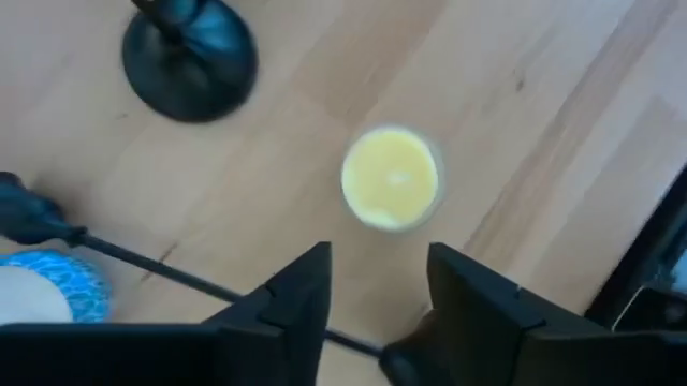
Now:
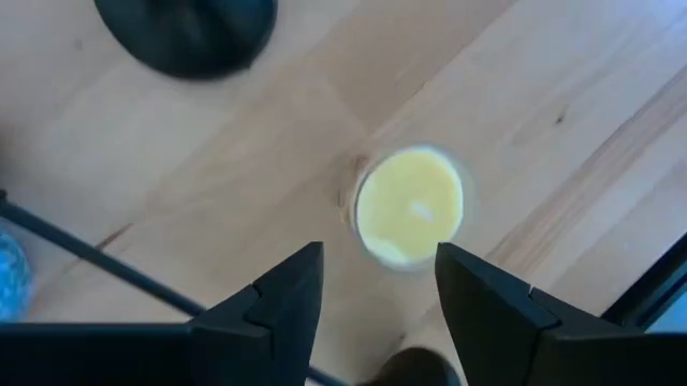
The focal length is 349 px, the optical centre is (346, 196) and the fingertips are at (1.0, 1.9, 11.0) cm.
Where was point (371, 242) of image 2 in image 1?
[364, 214]
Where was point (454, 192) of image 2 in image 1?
[425, 159]
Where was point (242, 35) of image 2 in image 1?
[232, 78]
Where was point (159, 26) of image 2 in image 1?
[175, 82]
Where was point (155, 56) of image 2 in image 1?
[175, 108]
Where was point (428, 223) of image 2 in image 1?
[409, 188]
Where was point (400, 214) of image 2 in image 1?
[383, 186]
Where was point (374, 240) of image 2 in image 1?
[366, 212]
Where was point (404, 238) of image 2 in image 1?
[391, 205]
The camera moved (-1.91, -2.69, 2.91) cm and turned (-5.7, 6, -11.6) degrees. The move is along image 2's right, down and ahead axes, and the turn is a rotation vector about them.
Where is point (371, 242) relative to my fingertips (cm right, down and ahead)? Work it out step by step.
Same point in image 1: (364, 214)
Lens distortion: small
Corrected for the turn = (364, 214) rotated by (5.7, -6, 11.6) degrees = (327, 179)
Parallax in y = 179 - 242 = -63 px
Pixels from centre = 179 - 196 = -17 px
Depth = (focal length · move down - pixels from centre · move ahead) / parallax = (349 · (-2.69) - (-17) · 2.91) / (-63) = (-938.81 - (-49.47)) / (-63) = -889.34 / (-63) = 14.1 cm
Right of the camera = (x - centre x) · depth / focal length = (371 - 346) · 14.1 / 349 = 1.0 cm
Down from the camera = (y - centre y) · depth / focal length = (242 - 196) · 14.1 / 349 = 1.9 cm
Offset = (right, down, depth) - fingertips = (1.0, 1.9, 14.1) - (1.0, 1.9, 11.0) = (0.0, 0.0, 3.1) cm
Between the fingers? no
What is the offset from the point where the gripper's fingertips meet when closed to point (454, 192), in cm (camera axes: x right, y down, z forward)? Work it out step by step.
Same point in image 1: (425, 159)
Lens distortion: small
Corrected for the turn = (425, 159) rotated by (5.7, -6, 11.6) degrees = (398, 138)
Parallax in x = 398 - 454 = -56 px
Pixels from centre = 398 - 346 = 52 px
Depth = (focal length · move right - pixels from centre · move ahead) / parallax = (349 · (-1.91) - 52 · 2.91) / (-56) = (-666.59 - 151.32) / (-56) = -817.91 / (-56) = 14.6 cm
Right of the camera = (x - centre x) · depth / focal length = (454 - 346) · 14.6 / 349 = 4.5 cm
Down from the camera = (y - centre y) · depth / focal length = (192 - 196) · 14.6 / 349 = -0.2 cm
Offset = (right, down, depth) - fingertips = (4.5, -0.2, 14.6) - (1.0, 1.9, 11.0) = (3.5, -2.1, 3.6) cm
Between the fingers? no
